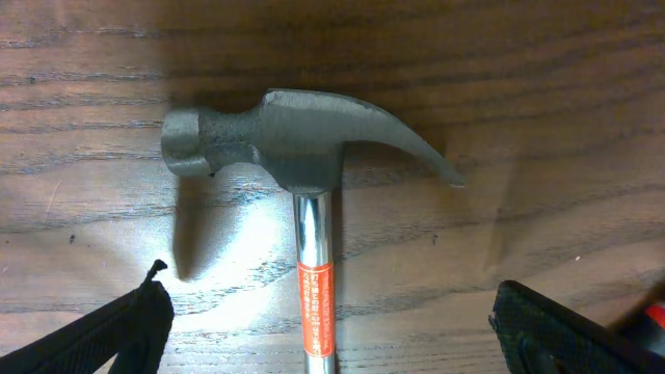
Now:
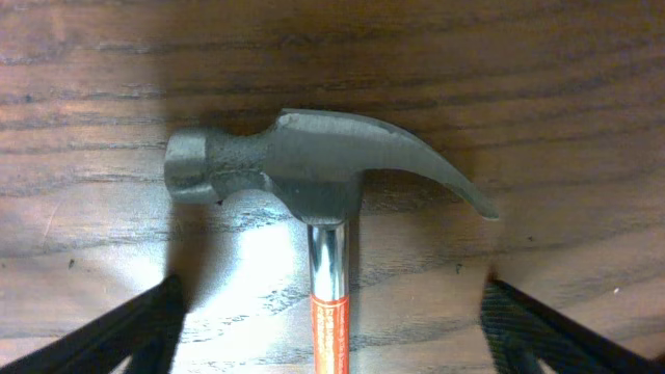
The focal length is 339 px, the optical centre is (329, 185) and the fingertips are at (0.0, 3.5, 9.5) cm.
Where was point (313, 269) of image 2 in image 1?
[299, 238]
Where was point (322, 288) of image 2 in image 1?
[307, 255]
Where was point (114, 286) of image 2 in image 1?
[113, 260]
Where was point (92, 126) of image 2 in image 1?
[92, 106]
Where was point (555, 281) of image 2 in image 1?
[522, 250]
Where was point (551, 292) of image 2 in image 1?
[519, 261]
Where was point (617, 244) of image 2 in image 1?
[577, 215]
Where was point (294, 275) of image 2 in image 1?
[283, 248]
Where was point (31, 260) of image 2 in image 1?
[33, 236]
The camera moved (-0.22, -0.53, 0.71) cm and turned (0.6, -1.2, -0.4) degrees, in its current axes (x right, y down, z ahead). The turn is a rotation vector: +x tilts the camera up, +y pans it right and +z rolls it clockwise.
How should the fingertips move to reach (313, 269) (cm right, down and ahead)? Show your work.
Same point in image 1: (299, 238)
Lens distortion: small
With the camera's turn undone = (299, 238) rotated by (-0.6, 1.2, 0.4) degrees = (306, 241)
Disparity in y = 241 - 269 = -28 px
Pixels from centre = 241 - 185 = 56 px
Depth = (focal length · move down - pixels from centre · move ahead) / disparity = (339 · (-0.53) - 56 · 0.71) / (-28) = (-179.67 - 39.76) / (-28) = -219.43 / (-28) = 7.8 cm
Right of the camera = (x - centre x) · depth / focal length = (313 - 329) · 7.8 / 339 = -0.4 cm
Down from the camera = (y - centre y) · depth / focal length = (269 - 185) · 7.8 / 339 = 1.9 cm
Offset = (right, down, depth) - fingertips = (-0.4, 1.9, 7.8) - (0.0, 3.5, 9.5) = (-0.4, -1.6, -1.7) cm
If I closed now, would that point be between the fingertips? no
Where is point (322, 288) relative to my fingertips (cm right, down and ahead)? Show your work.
Same point in image 1: (307, 255)
Lens distortion: small
With the camera's turn undone = (307, 255) rotated by (-0.6, 1.2, 0.4) degrees = (314, 258)
Disparity in y = 258 - 288 = -30 px
Pixels from centre = 258 - 185 = 73 px
Depth = (focal length · move down - pixels from centre · move ahead) / disparity = (339 · (-0.53) - 73 · 0.71) / (-30) = (-179.67 - 51.83) / (-30) = -231.5 / (-30) = 7.7 cm
Right of the camera = (x - centre x) · depth / focal length = (322 - 329) · 7.7 / 339 = -0.2 cm
Down from the camera = (y - centre y) · depth / focal length = (288 - 185) · 7.7 / 339 = 2.3 cm
Offset = (right, down, depth) - fingertips = (-0.2, 2.3, 7.7) - (0.0, 3.5, 9.5) = (-0.2, -1.2, -1.8) cm
If I closed now, would that point be between the fingertips? maybe
